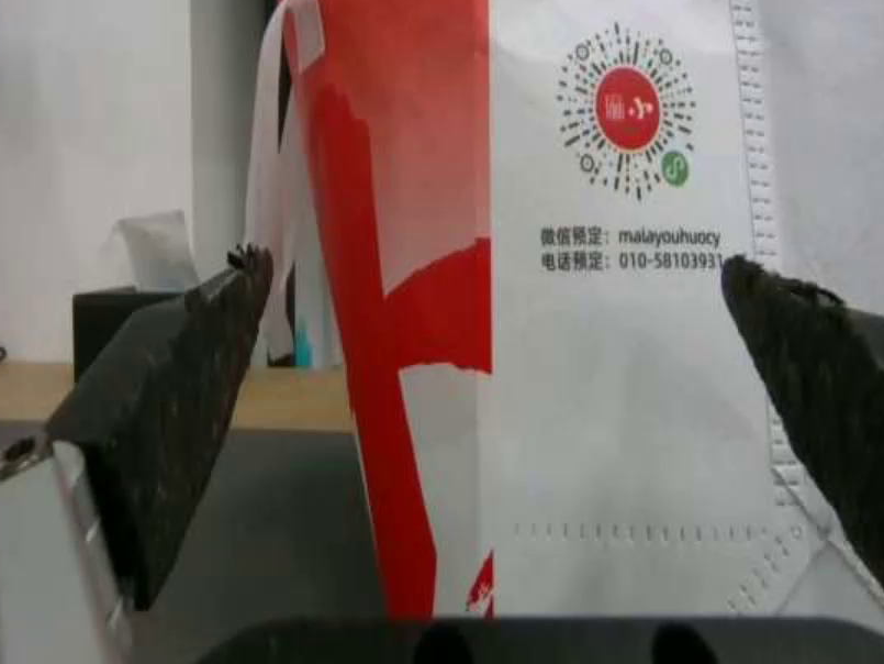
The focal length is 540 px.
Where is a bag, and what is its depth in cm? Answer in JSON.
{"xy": [530, 140], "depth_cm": 17.9}
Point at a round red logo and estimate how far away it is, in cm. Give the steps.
Pixel: (625, 99)
Endpoints: (596, 109), (660, 109)
Size in pixels = 660 − 596 = 64 px
Real size ≈ 2.2 cm
Distance from the camera = focal length × real size ÷ size in pixels = 540 × 2.2 ÷ 64 = 18.6 cm
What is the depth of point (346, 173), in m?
0.220
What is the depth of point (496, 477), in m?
0.174
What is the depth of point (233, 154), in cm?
97.5
